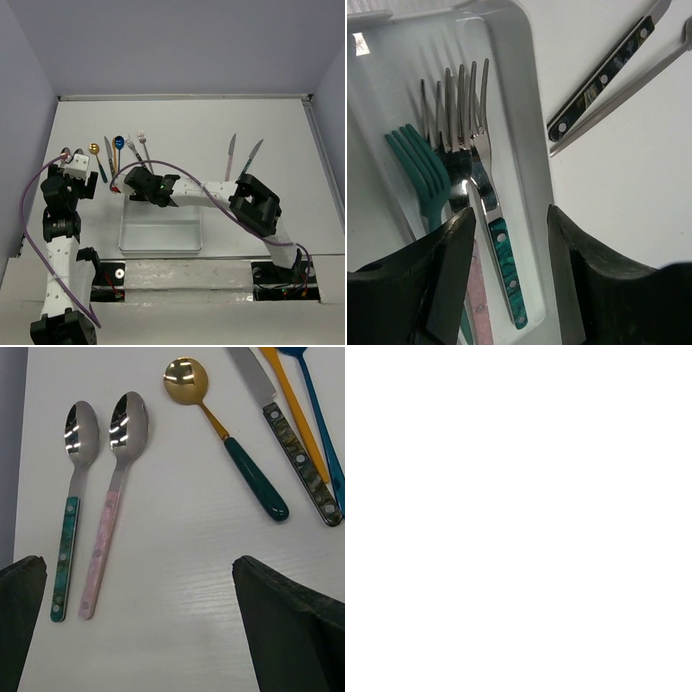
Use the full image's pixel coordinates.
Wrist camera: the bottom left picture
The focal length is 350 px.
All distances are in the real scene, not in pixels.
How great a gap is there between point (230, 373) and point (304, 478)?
12.8cm

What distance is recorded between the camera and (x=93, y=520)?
1.077ft

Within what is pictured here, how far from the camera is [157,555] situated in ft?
0.987

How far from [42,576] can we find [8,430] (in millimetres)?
312

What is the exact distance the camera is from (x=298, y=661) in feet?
0.287

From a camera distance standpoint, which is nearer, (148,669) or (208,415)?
(148,669)

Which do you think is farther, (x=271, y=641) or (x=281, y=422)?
(x=281, y=422)

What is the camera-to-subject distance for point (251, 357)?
33.0cm

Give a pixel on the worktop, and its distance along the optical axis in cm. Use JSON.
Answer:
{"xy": [174, 587], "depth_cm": 28.8}

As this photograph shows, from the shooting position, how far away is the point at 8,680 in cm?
11.1

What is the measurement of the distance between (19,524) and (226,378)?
0.252 metres

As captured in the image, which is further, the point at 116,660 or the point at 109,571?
the point at 109,571

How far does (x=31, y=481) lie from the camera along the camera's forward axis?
1.198 feet

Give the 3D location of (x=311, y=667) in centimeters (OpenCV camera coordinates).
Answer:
(3.1, 3.3, 8.1)

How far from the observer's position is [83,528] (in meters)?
0.329

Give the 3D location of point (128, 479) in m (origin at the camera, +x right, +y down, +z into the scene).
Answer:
(-0.042, -0.038, 0.332)

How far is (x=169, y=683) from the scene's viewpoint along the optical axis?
0.878ft

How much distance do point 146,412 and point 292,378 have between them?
132mm
